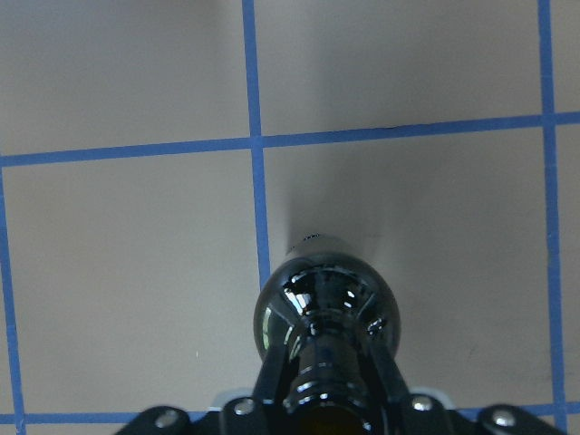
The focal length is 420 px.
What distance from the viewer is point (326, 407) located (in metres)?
0.112

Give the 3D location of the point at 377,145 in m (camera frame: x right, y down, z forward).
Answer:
(0.069, -0.059, 0.347)

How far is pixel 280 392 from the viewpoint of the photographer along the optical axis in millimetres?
127

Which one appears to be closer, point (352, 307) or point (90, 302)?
point (352, 307)

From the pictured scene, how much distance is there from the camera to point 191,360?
1.208ft

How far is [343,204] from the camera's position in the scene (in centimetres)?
35.2

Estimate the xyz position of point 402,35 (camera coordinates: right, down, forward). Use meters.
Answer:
(0.089, -0.147, 0.341)

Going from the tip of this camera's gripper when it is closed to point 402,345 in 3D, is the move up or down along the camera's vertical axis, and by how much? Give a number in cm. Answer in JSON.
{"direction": "down", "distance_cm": 5.1}

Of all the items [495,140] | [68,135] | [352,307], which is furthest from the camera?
[68,135]

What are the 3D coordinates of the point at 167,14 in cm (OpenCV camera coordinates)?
(-10.7, -17.1, 35.3)

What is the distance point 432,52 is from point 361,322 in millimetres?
251

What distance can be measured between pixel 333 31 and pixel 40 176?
0.282 metres

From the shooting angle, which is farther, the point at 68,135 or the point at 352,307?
the point at 68,135

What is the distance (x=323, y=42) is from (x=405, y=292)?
219 millimetres

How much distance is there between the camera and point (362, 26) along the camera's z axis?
0.343 m

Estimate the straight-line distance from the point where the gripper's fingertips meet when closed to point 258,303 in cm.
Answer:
6.1

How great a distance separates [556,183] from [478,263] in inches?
3.53

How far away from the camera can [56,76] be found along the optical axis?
363mm

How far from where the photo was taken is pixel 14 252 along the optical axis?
37.5cm

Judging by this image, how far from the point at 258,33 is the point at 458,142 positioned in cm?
18.8

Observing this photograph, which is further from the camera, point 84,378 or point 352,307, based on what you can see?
point 84,378

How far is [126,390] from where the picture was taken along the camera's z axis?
37.4 centimetres

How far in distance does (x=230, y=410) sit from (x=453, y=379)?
29.7cm

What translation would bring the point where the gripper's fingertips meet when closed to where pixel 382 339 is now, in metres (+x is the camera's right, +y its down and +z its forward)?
(0.030, 0.000, 0.038)

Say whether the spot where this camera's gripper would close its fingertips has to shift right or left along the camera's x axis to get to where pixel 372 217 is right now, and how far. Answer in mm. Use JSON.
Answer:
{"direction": "right", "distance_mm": 54}

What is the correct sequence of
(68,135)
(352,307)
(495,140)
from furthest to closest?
(68,135) > (495,140) > (352,307)

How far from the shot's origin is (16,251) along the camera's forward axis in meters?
0.375
